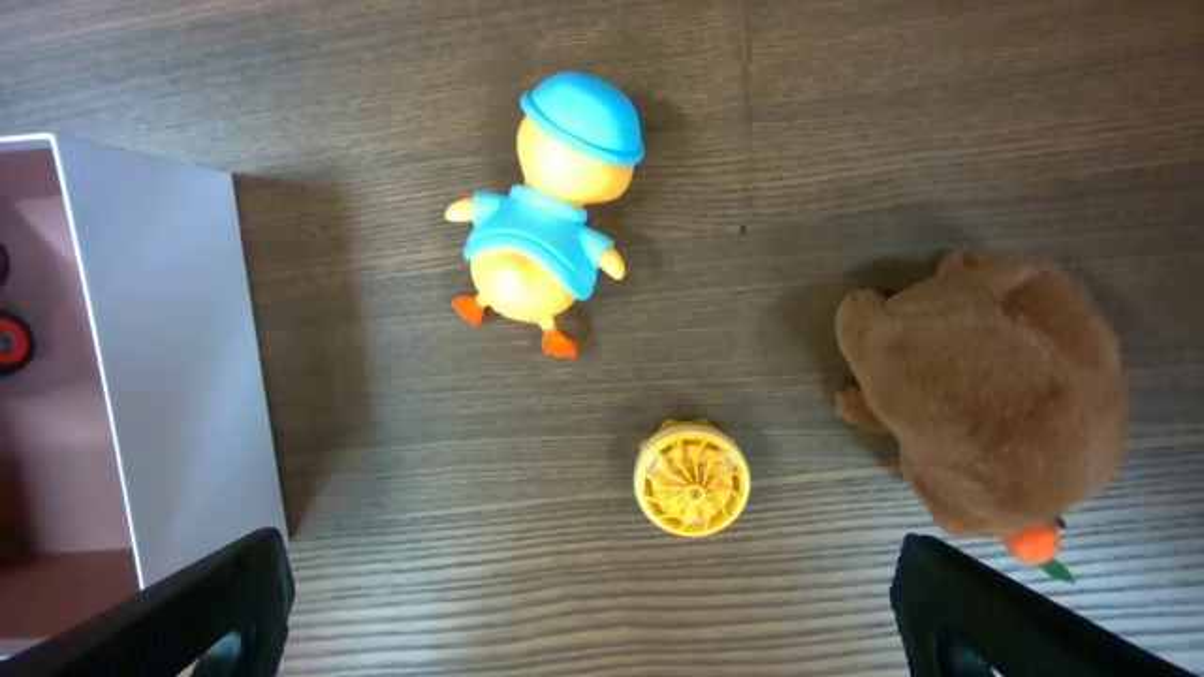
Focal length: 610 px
If a vertical crop line were drawn between the blue hat and the brown plush toy seen at (984,354), which side, left or right, should you keep to retain the blue hat? Left
After applying np.flipud to the image, which would appear higher, the round yellow ribbed toy seen at (691,469) or the blue hat? The round yellow ribbed toy
With pixel x growing to the right, is the x of the brown plush toy seen at (984,354) minus the x of the round yellow ribbed toy seen at (691,469) positive or negative? Positive
In top-left-origin pixel coordinates, is the y of the blue hat minus the y of the round yellow ribbed toy seen at (691,469) positive or negative? Negative
Would a photo of the brown plush toy seen at (984,354) taken from the same distance as one of the blue hat show it larger? Yes
Should the robot plan a narrower path for the blue hat than for the brown plush toy seen at (984,354)? Yes
